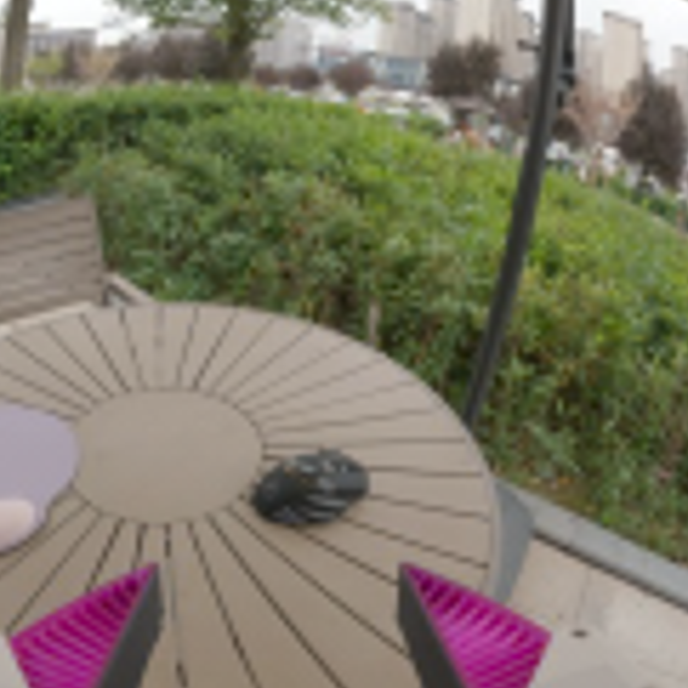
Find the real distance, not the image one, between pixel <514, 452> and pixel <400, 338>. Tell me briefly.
Estimated: 2.1 feet.

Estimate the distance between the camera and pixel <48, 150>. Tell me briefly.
Close to 10.0 feet.

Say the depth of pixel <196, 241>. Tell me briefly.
Somewhere near 8.5 feet.

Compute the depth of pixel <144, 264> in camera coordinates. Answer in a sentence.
It's roughly 8.6 feet from the lens.

